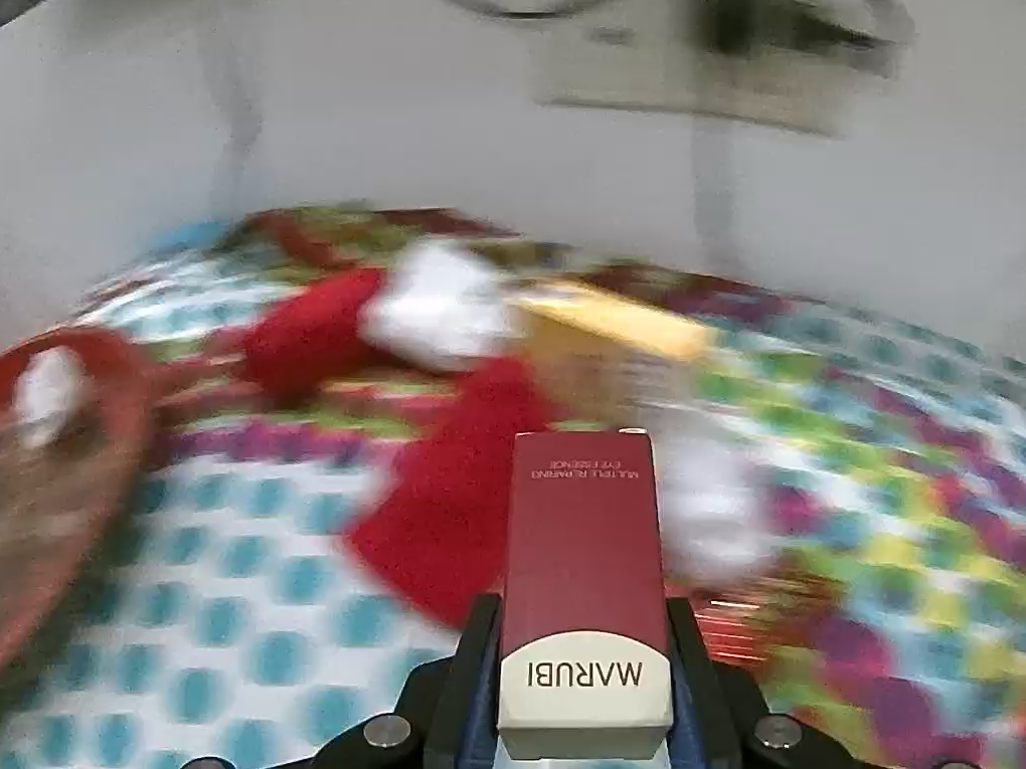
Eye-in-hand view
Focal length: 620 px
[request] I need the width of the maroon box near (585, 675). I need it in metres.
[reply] 0.028 meters
